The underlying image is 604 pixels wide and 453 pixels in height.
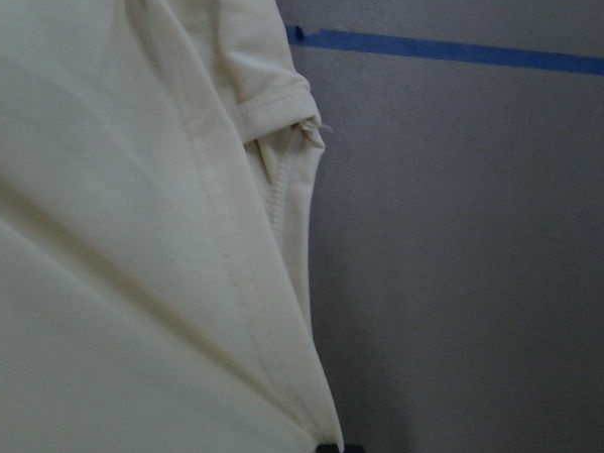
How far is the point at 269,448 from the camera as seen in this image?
167 mm

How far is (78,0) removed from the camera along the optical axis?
7.68 inches

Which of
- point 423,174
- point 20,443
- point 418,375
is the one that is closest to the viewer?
point 20,443

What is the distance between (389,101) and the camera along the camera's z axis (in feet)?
0.72

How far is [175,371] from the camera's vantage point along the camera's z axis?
0.559ft

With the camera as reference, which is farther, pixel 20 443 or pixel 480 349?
pixel 480 349

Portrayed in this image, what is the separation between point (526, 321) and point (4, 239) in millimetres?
216

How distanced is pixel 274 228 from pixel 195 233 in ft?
0.11

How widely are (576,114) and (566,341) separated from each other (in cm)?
11.3

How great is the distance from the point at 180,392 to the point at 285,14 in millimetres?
175

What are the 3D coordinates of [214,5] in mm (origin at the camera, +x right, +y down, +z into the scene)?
(-39, -99, 207)

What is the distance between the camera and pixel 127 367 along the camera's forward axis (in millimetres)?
170

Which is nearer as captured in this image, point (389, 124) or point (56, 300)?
point (56, 300)

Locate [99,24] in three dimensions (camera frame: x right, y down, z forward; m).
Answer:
(-0.086, -0.086, 0.196)

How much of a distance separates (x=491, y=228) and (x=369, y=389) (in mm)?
92

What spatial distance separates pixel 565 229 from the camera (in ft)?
0.72

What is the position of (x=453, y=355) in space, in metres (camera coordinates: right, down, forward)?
(0.064, 0.055, 0.199)

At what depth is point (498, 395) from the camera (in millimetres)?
198

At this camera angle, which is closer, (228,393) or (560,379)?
(228,393)

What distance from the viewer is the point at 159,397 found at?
16.9 cm

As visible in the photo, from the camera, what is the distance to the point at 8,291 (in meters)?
0.17

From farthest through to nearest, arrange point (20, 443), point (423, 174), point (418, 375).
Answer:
point (423, 174), point (418, 375), point (20, 443)

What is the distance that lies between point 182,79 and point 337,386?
0.14m
